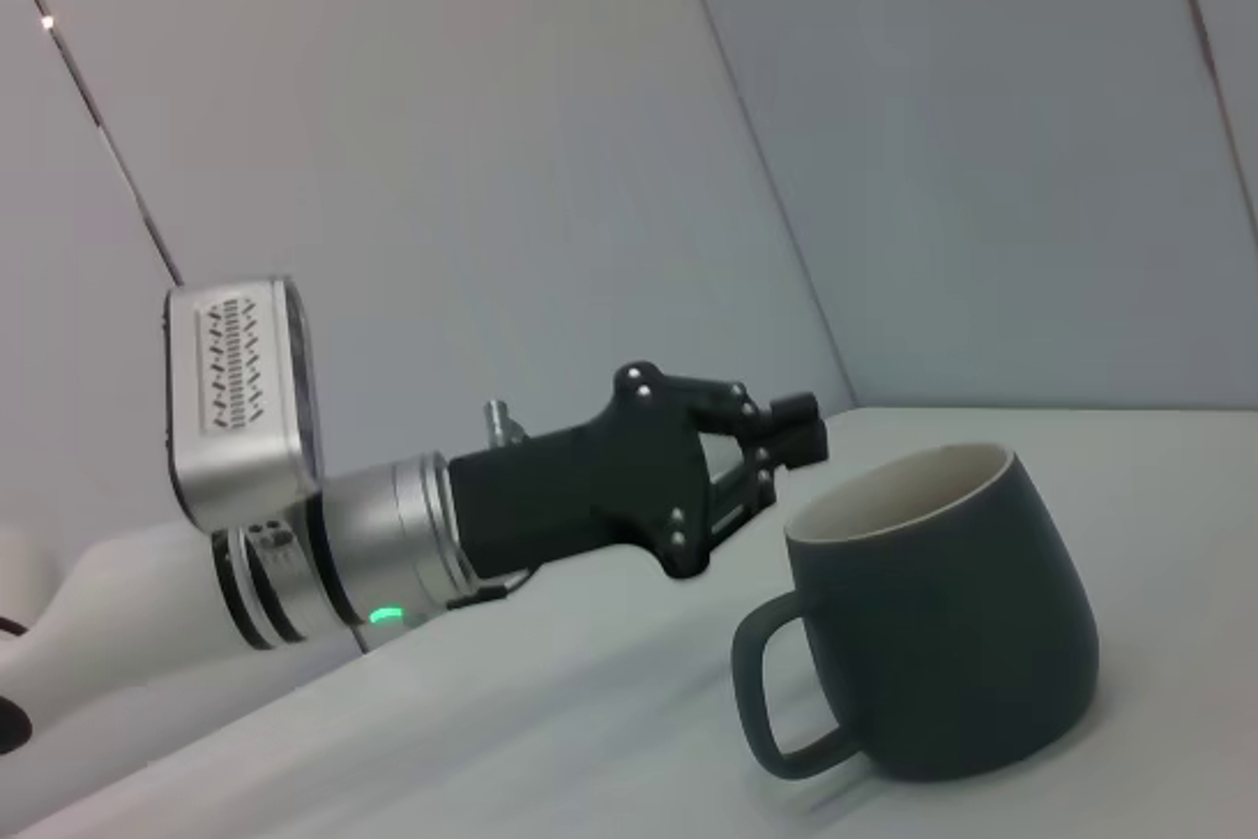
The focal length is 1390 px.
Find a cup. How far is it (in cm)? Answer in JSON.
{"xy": [938, 595], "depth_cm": 44.1}
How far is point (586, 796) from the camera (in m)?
0.54
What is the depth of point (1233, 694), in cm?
44.4
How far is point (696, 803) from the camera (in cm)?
50.5
